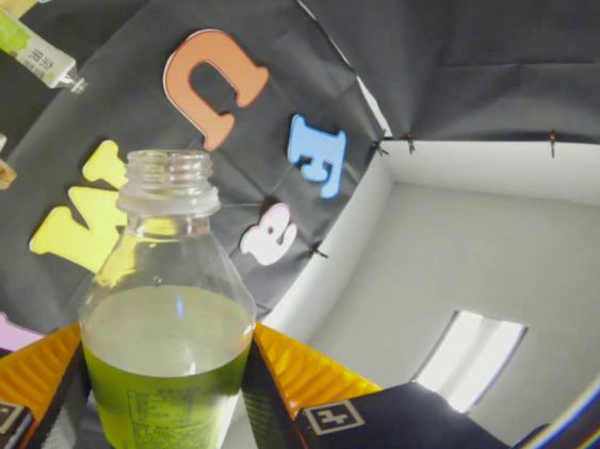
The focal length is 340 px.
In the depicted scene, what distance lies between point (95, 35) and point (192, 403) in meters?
0.76

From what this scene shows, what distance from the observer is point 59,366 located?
86 mm

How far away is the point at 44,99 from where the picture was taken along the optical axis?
0.50 m

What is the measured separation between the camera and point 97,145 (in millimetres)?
630

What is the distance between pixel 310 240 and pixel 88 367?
48.57 inches

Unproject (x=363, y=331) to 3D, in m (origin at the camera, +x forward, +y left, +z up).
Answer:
(1.509, -0.332, -0.558)

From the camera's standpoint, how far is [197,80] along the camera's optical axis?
741 mm

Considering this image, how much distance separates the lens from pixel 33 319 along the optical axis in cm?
65.1

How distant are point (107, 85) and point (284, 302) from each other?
114.3cm

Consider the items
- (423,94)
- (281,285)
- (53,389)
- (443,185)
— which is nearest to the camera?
(53,389)

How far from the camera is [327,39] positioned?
38.81 inches

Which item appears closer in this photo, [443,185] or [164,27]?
[164,27]

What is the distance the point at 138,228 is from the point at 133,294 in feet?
0.08

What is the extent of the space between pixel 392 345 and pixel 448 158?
955 mm

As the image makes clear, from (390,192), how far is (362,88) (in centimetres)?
69.8

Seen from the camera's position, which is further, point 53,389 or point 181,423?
point 181,423

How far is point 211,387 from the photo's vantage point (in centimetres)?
10.5

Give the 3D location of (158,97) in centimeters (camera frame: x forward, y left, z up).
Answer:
(68.7, 31.0, 33.6)

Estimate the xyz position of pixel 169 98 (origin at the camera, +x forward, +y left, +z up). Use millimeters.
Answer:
(710, 290, 340)

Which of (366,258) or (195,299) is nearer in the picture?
(195,299)

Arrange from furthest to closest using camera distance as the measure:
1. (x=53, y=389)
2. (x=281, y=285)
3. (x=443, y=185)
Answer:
(x=443, y=185), (x=281, y=285), (x=53, y=389)

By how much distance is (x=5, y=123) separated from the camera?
459 millimetres

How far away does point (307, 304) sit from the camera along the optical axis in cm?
151.4
